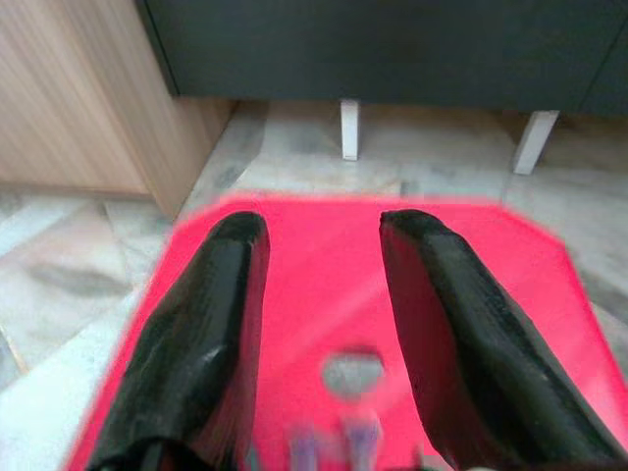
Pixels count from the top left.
### What's the depth of the spot at pixel [561, 152] in this frame (cm)? Number only.
91.5

### For the log: distance between the spot at pixel [531, 170] and the spot at pixel [173, 187] (cm)? Number only.
79.1

### Now find how far the spot at pixel [269, 161] is from the spot at pixel [133, 208]. Give it in cm. Number only.
33.7

### Please determine how far apart the spot at pixel [614, 296] and the spot at pixel [561, 152] are. Give it in cm. Number only.
38.3

### The spot at pixel [269, 161] closer than the spot at pixel [614, 296]?
Nope

### Okay, the spot at pixel [531, 170] versus the spot at pixel [373, 140]: which one's closer to the camera?
spot at pixel [531, 170]

### What's the distance from my viewpoint to the spot at pixel [133, 208] (cm)? Number only.
91.9

### What is the distance between the camera and the spot at pixel [173, 187] (cm)? Number only.
86.3

